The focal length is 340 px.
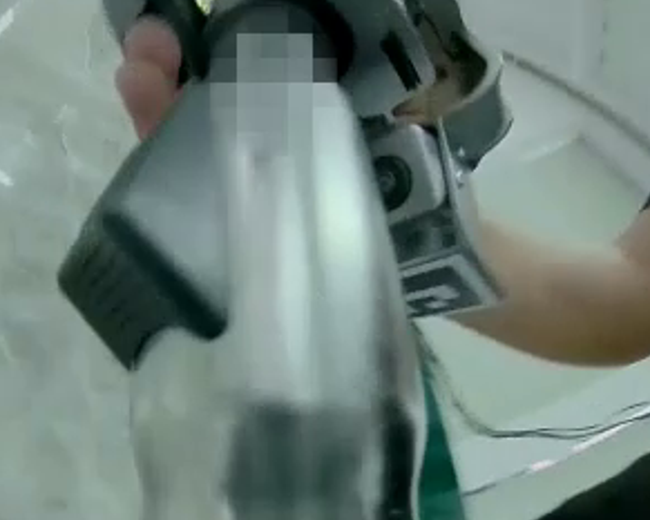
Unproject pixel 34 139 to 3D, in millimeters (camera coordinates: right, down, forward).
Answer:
(-564, -288, 561)

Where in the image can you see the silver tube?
(271, 360)

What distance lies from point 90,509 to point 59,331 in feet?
0.881

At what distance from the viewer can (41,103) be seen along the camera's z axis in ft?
2.090

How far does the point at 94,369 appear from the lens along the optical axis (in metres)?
0.442

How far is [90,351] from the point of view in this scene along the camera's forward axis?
453 millimetres

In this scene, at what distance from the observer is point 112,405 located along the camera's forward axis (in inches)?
17.32

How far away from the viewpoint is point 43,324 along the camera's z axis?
0.387 m

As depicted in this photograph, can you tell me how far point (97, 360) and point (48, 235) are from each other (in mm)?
238

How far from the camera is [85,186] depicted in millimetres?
674

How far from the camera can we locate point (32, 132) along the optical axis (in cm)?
56.2

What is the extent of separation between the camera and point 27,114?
572 mm

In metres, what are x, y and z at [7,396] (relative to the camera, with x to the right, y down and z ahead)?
(-0.374, 0.135, 0.273)
